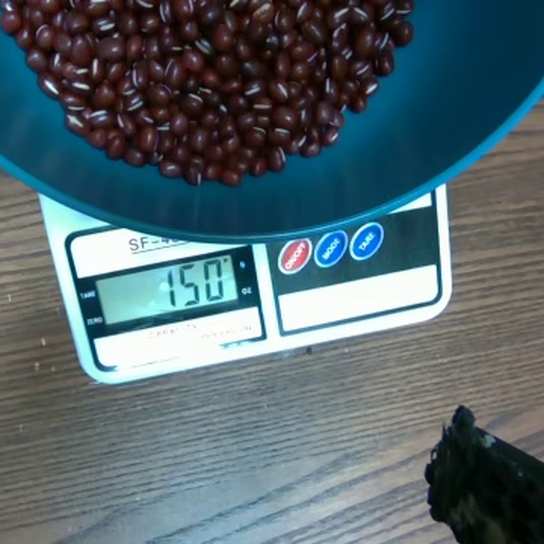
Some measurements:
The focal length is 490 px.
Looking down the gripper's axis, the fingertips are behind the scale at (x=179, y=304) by 3.7in.
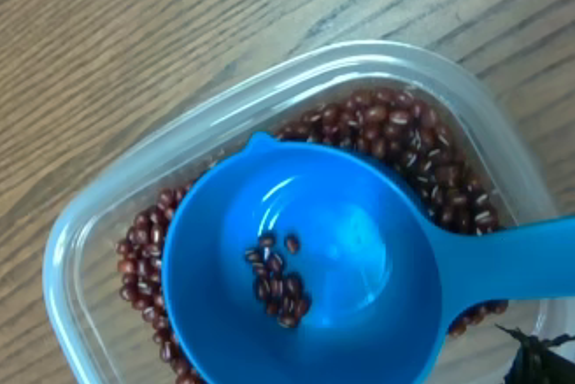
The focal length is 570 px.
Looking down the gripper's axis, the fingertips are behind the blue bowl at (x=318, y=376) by 2.9in.
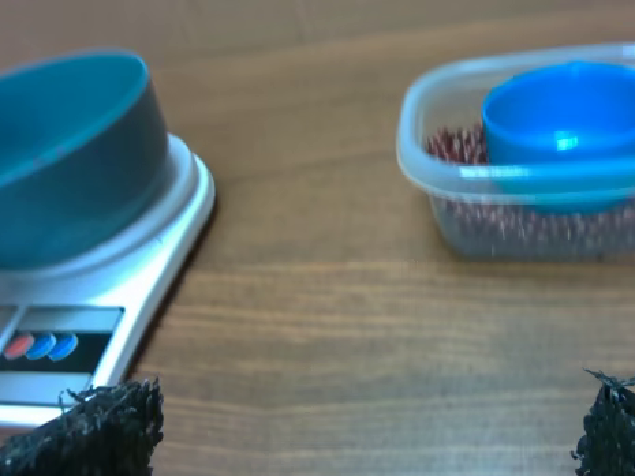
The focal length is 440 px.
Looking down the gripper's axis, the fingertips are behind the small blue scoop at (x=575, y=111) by 7.7in.
